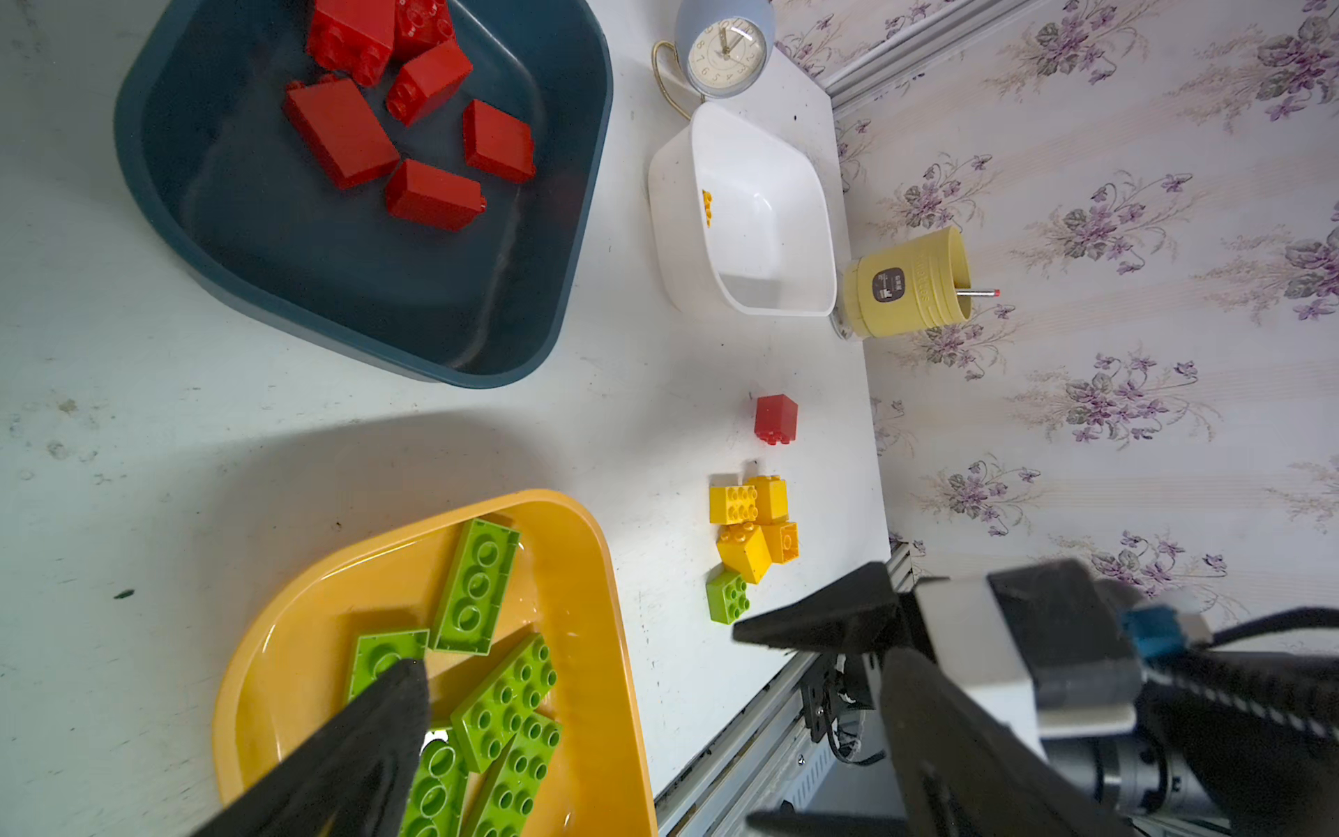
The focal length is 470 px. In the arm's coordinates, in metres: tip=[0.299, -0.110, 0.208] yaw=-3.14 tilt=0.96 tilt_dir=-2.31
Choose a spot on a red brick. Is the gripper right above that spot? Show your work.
Red brick: pixel (775, 419)
Going straight down, the gripper lands at: (376, 579)
Gap right in the picture ≈ 0.350 m
Gap up in the picture ≈ 0.115 m
Picture right, in the arm's axes = (cos(yaw), sin(yaw)) = (cos(-3.14), sin(-3.14)) = (-1.000, -0.002)
Picture up, in the arm's axes = (-sin(yaw), cos(yaw)) = (0.002, -1.000)
Move = gap right × picture right + gap up × picture up = 0.350 × (-1.000, -0.002) + 0.115 × (0.002, -1.000) = (-0.350, -0.116) m
Goal = tip + move = (0.299, -0.110) + (-0.350, -0.116) = (-0.051, -0.226) m
Length of the move = √((-0.350)² + (-0.116)²) = 0.369 m
Lined up (within 0.02 m)? 0.369 ≥ 0.02, so no
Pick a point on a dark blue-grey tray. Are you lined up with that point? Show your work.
Dark blue-grey tray: pixel (363, 290)
Going straight down, the gripper lands at: (376, 579)
Gap right in the picture ≈ -0.020 m
Gap up in the picture ≈ 0.135 m
Picture right, in the arm's axes = (cos(yaw), sin(yaw)) = (cos(-3.14), sin(-3.14)) = (-1.000, -0.002)
Picture up, in the arm's axes = (-sin(yaw), cos(yaw)) = (0.002, -1.000)
Move = gap right × picture right + gap up × picture up = -0.020 × (-1.000, -0.002) + 0.135 × (0.002, -1.000) = (0.020, -0.135) m
Goal = tip + move = (0.299, -0.110) + (0.020, -0.135) = (0.319, -0.245) m
Length of the move = √(0.020² + (-0.135)²) = 0.136 m
Lined up (within 0.02 m)? 0.136 ≥ 0.02, so no
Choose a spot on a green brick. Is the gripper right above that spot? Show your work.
Green brick: pixel (727, 595)
Going straight down, the gripper lands at: (376, 579)
Gap right in the picture ≈ 0.274 m
Gap up in the picture ≈ -0.038 m
Picture right, in the arm's axes = (cos(yaw), sin(yaw)) = (cos(-3.14), sin(-3.14)) = (-1.000, -0.002)
Picture up, in the arm's axes = (-sin(yaw), cos(yaw)) = (0.002, -1.000)
Move = gap right × picture right + gap up × picture up = 0.274 × (-1.000, -0.002) + (-0.038) × (0.002, -1.000) = (-0.274, 0.037) m
Goal = tip + move = (0.299, -0.110) + (-0.274, 0.037) = (0.025, -0.073) m
Length of the move = √((-0.274)² + 0.037²) = 0.276 m
Lined up (within 0.02 m)? 0.276 ≥ 0.02, so no
